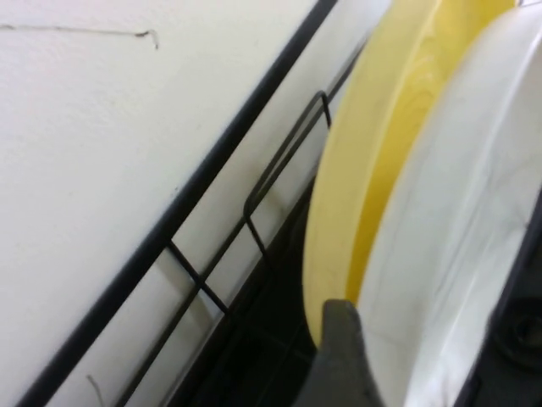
Any idea how far pixel (x=372, y=75) is from pixel (x=484, y=325) (metres)? Somewhere around 0.161 metres.
Any idea how far pixel (x=43, y=69) is from pixel (x=229, y=82) (metres)? Somewhere around 0.086 metres.
Any idea how far pixel (x=163, y=88) is from pixel (x=48, y=340) (metres)? Somewhere around 0.101 metres.
Range to pixel (x=372, y=75) (metres)? Approximately 0.154 metres.
What's the camera's distance to pixel (x=484, y=325) (metres)? Pixel (x=484, y=325) sits about 0.258 metres away.
